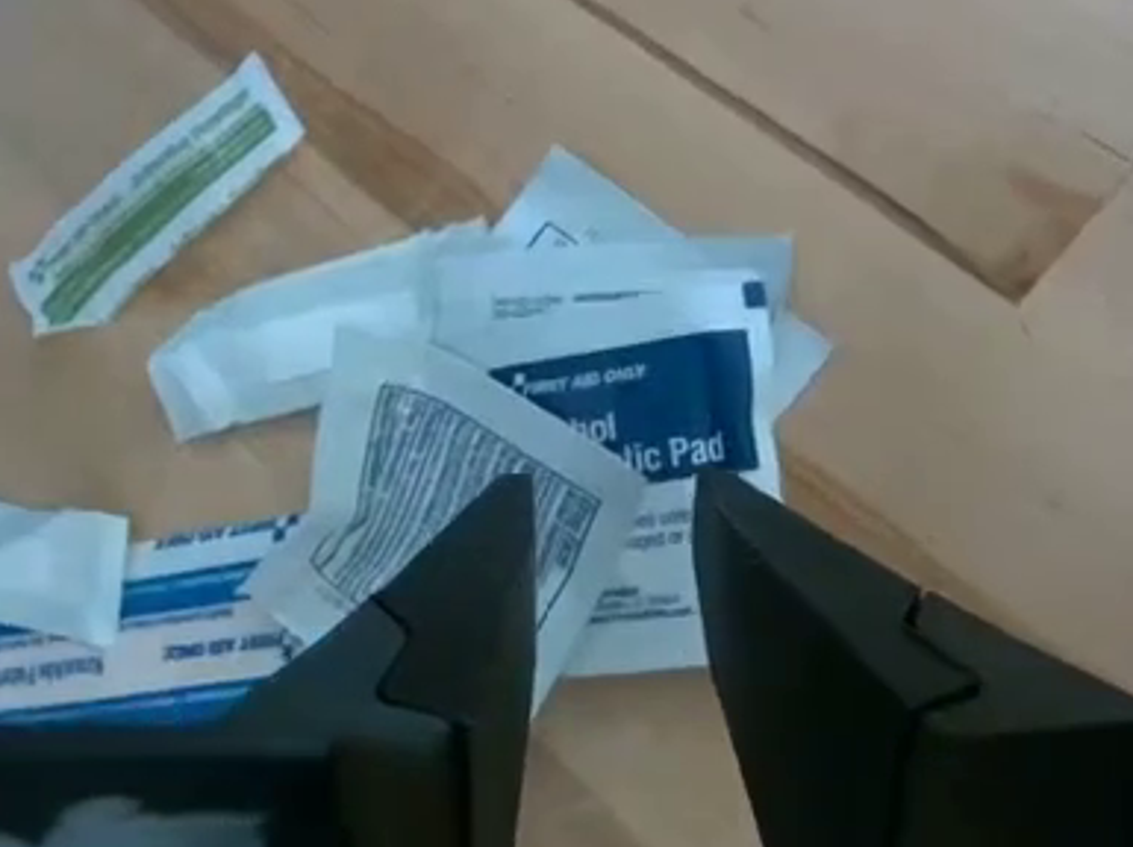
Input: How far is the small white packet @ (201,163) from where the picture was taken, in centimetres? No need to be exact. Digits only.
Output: 16
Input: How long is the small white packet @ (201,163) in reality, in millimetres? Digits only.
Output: 60
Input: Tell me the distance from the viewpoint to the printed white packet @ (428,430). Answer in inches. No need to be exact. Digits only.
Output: 6
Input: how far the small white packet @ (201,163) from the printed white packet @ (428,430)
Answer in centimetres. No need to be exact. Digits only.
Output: 6
